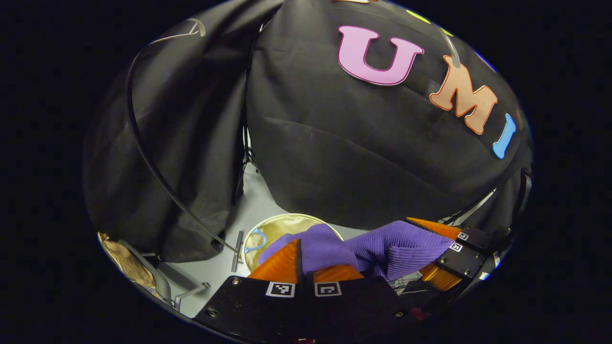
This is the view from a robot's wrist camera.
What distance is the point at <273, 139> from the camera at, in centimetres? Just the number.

64.6

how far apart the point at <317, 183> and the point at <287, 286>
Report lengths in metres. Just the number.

0.685

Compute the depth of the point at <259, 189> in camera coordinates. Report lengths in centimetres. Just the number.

80.7

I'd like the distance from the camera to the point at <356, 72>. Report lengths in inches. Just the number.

15.9

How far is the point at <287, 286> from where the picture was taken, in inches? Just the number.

2.6

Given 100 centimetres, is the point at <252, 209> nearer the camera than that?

Yes

